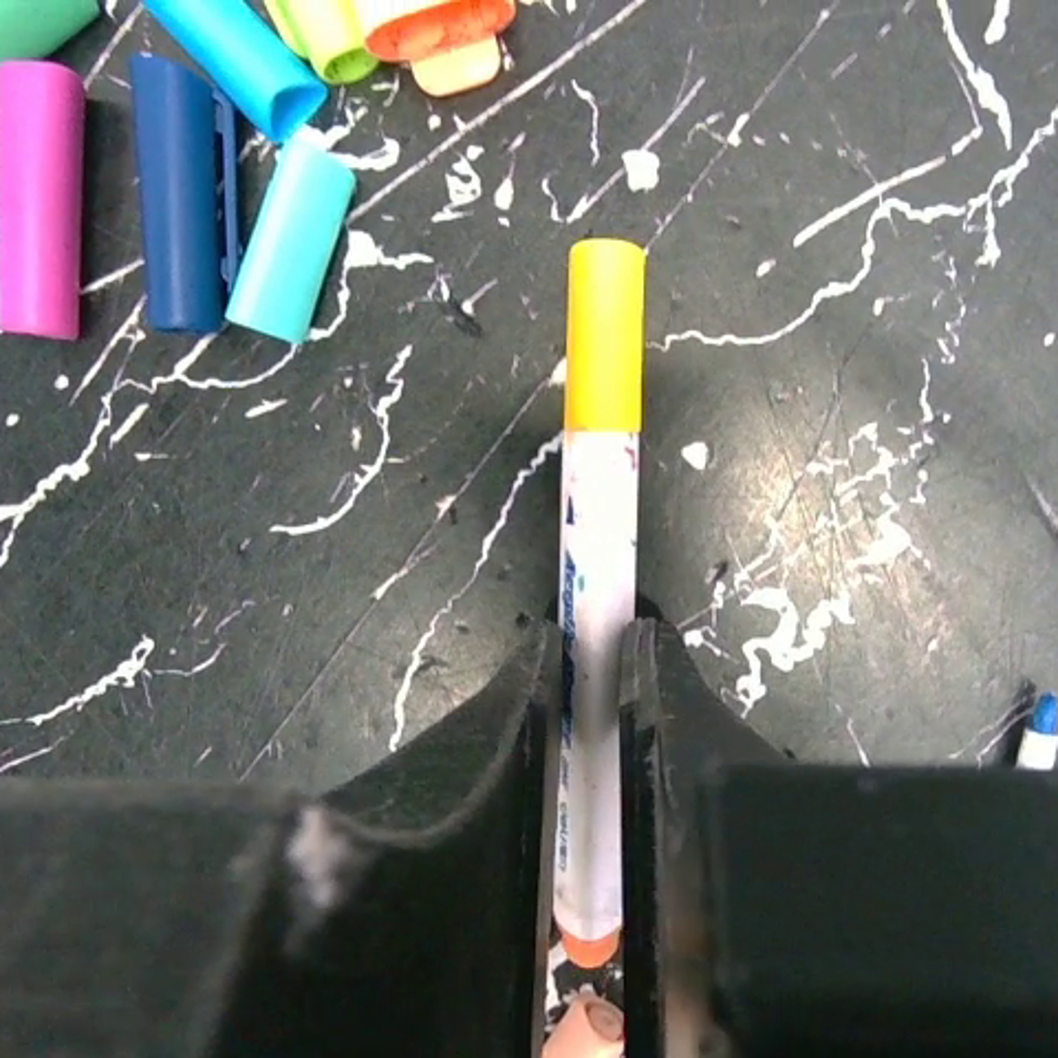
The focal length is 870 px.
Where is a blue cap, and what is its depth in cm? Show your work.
Location: (184, 115)
Edges: (180, 64), (198, 330)
Apparent size = sqrt((198 - 180)^2 + (330 - 64)^2) = 267 px
Physical size: about 4.0 cm
Distance = focal length * physical size / apparent size = 870 * 4.0 / 267 = 13.0 cm
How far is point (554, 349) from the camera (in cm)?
14.8
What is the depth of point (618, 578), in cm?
14.2
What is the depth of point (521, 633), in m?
0.153
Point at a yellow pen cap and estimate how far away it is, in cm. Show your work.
Location: (605, 265)
Edges: (602, 431), (607, 239)
Apparent size = sqrt((607 - 602)^2 + (431 - 239)^2) = 192 px
Physical size: about 3.0 cm
Distance = focal length * physical size / apparent size = 870 * 3.0 / 192 = 13.6 cm
